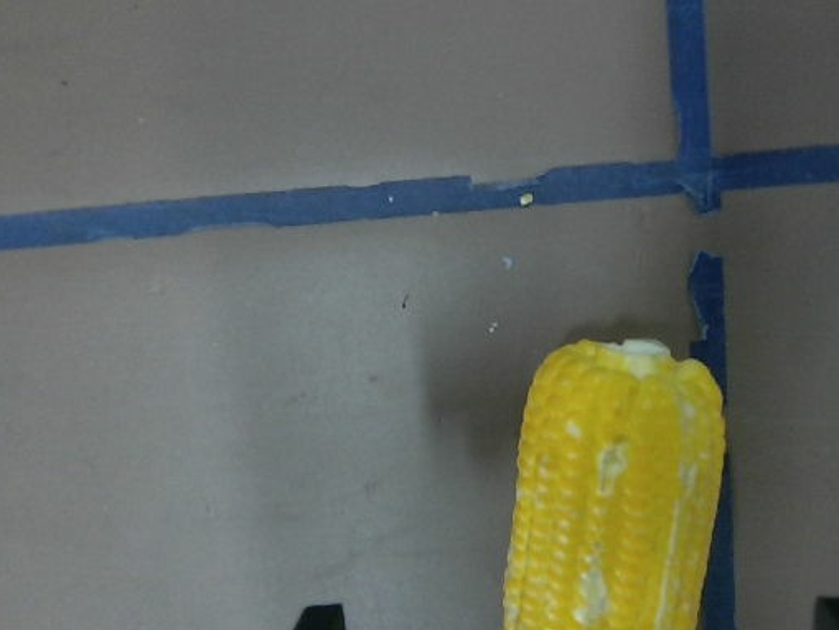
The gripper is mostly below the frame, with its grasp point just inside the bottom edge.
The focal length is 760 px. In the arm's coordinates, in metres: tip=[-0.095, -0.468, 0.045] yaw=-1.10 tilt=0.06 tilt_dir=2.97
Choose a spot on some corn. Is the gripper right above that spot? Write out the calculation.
Corn: at (625, 429)
Where the gripper would land: (570, 589)
Error right in the image ≈ 0.012 m
Error up in the image ≈ 0.037 m
Image right, in the arm's axes = (cos(yaw), sin(yaw)) = (cos(-1.10), sin(-1.10)) = (0.454, -0.891)
Image up, in the arm's axes = (-sin(yaw), cos(yaw)) = (0.891, 0.454)
Move = error right * image right + error up * image up = 0.012 * (0.454, -0.891) + 0.037 * (0.891, 0.454) = (0.038, 0.006) m
Goal = tip + move = (-0.095, -0.468) + (0.038, 0.006) = (-0.057, -0.462) m
Length of the move = sqrt(0.038^2 + 0.006^2) = 0.038 m
Lined up (within 0.02 m)? 0.038 >= 0.02, so no
